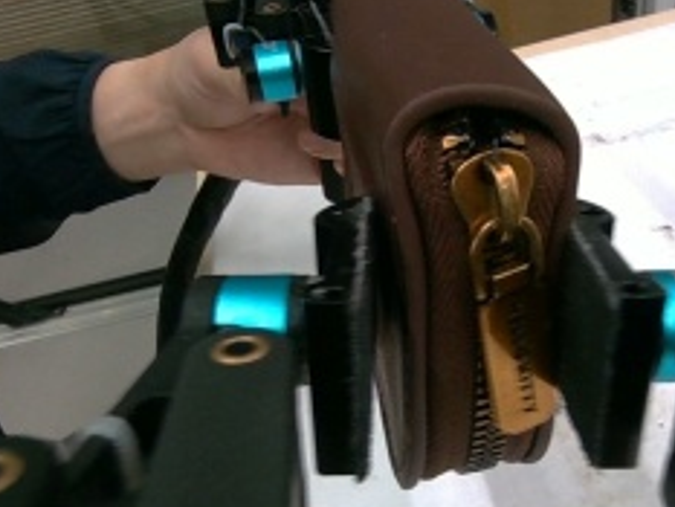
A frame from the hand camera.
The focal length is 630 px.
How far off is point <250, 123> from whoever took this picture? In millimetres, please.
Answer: Approximately 319 millimetres.
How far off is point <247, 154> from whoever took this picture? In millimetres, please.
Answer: Approximately 331 millimetres.
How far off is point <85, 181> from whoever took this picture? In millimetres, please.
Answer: Approximately 369 millimetres.
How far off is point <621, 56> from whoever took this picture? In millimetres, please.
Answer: Approximately 548 millimetres.
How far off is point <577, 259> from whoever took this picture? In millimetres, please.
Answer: Approximately 90 millimetres.
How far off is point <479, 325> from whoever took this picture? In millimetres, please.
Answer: Approximately 99 millimetres.
